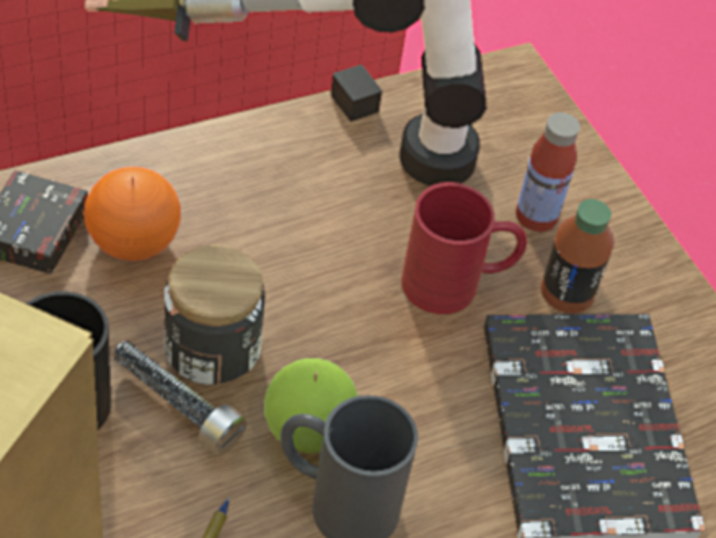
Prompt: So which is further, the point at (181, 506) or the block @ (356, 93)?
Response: The block @ (356, 93).

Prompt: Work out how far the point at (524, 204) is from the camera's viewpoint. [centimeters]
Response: 138 centimeters.

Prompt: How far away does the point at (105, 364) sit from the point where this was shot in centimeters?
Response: 116 centimeters.

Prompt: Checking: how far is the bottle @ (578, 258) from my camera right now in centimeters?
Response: 128 centimeters.

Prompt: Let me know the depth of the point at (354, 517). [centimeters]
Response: 113 centimeters.

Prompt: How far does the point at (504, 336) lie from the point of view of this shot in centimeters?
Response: 129 centimeters.

